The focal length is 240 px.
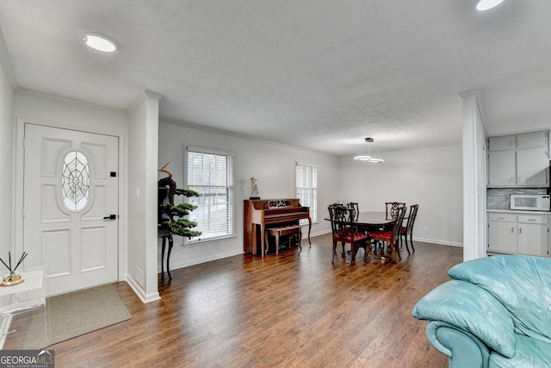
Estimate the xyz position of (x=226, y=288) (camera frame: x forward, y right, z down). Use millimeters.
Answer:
(3223, -641, 1372)

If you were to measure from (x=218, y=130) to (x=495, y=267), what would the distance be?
4188 millimetres

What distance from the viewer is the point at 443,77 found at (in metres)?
2.44

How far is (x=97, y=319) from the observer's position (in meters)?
2.45

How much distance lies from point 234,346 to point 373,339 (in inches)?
47.1

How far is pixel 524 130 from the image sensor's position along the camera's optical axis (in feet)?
15.0

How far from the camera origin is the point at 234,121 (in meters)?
4.03

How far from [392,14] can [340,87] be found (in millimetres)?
1147

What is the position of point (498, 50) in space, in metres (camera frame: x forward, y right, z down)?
(1.97, 1.80, -1.08)

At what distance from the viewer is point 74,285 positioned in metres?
3.11

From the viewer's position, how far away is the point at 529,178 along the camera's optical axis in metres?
4.66

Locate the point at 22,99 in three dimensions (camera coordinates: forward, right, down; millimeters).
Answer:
(2812, -2905, -970)

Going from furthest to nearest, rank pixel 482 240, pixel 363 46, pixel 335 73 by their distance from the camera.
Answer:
pixel 482 240, pixel 335 73, pixel 363 46

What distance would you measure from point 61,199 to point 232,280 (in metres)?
2.41

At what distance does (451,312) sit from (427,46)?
74.5 inches

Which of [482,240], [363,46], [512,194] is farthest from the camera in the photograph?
[512,194]

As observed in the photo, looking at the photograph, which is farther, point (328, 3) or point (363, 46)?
point (363, 46)

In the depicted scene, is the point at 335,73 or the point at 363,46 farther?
the point at 335,73

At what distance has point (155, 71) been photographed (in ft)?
7.84

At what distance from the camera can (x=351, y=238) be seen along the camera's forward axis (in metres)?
4.24

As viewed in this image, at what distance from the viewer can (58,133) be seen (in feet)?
9.96

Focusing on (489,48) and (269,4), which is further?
(489,48)

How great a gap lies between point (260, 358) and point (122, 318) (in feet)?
5.03
